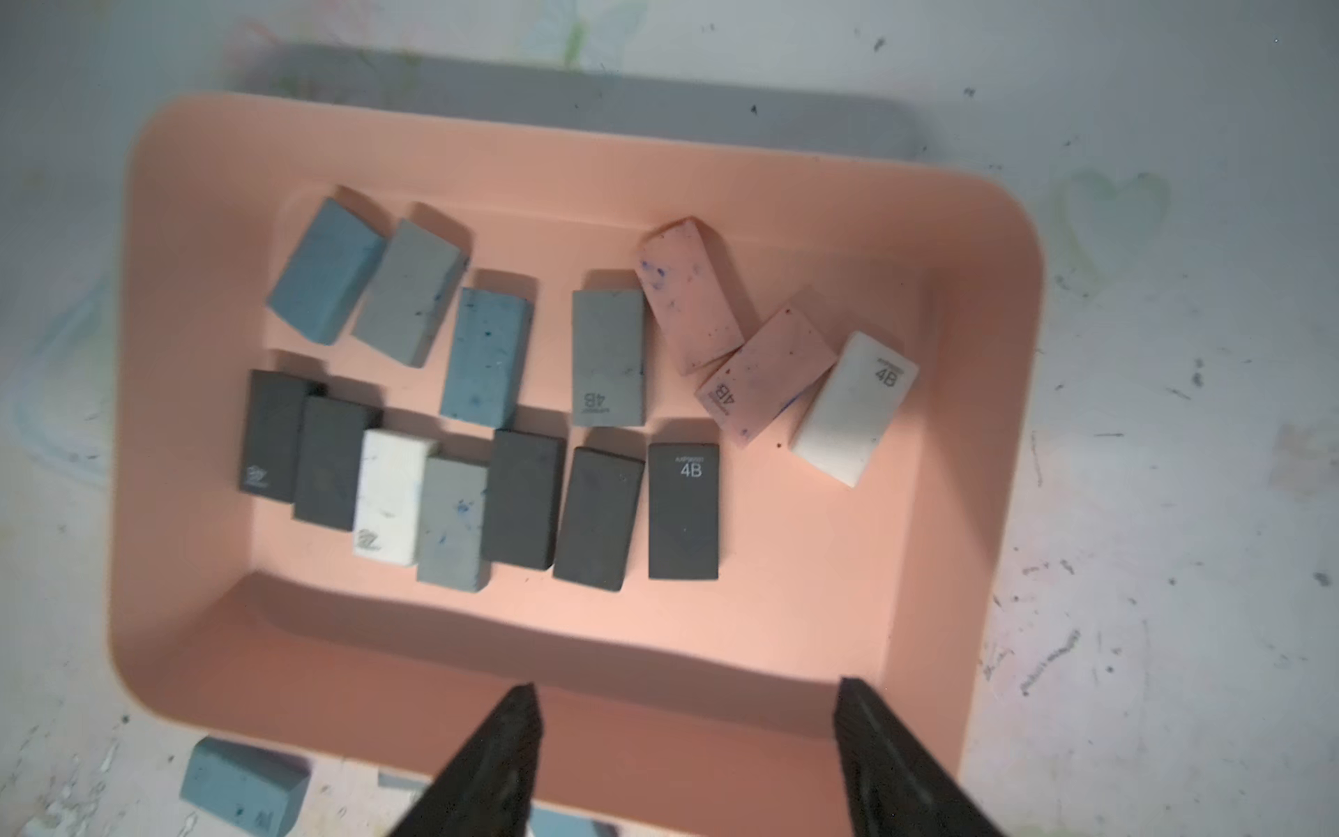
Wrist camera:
Q: Find the distance between the dark grey rectangular rubber eraser at pixel (x=685, y=466) and the camera. Give it in mm. Tell me briefly.
A: 164mm, roughly.
Q: Can the hand, opened 50mm, get around the dark grey rectangular rubber eraser at pixel (x=685, y=466)? (Y/N)
A: Y
Q: Looking at the picture, what's the actual width of the blue eraser at pixel (x=332, y=263), in mm? Tell me briefly.
A: The blue eraser at pixel (x=332, y=263): about 28mm.
Q: How long would a straight line from the shallow salmon-pink plastic storage box at pixel (x=281, y=640) to the blue eraser at pixel (x=332, y=263) be, in mm? Tell me briefly.
A: Close to 141mm.
